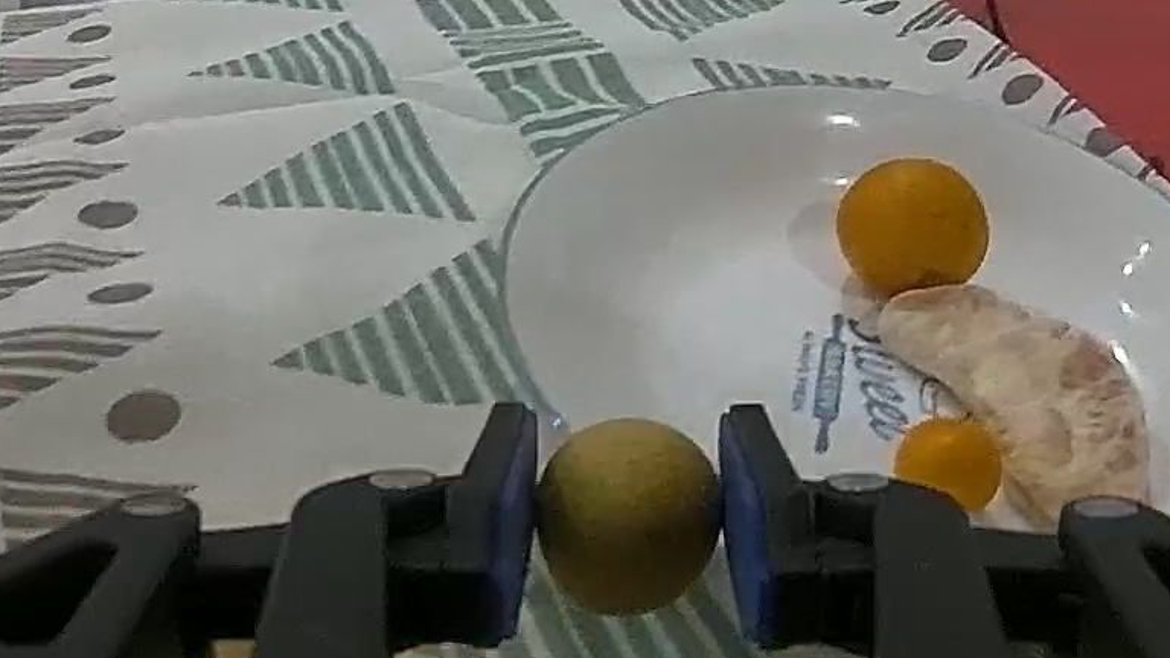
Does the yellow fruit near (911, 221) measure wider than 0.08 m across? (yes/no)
no
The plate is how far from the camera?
0.312 m
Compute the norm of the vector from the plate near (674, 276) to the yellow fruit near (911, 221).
0.067 m
